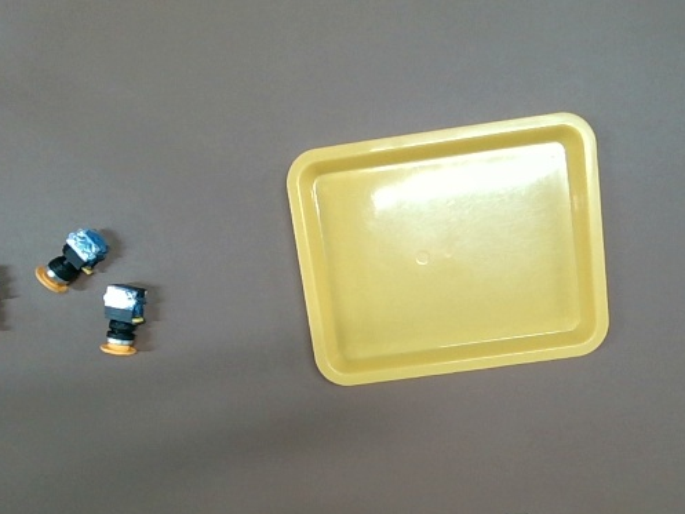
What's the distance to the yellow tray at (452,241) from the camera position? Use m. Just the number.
0.613

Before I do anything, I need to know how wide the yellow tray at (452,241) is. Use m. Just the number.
0.334

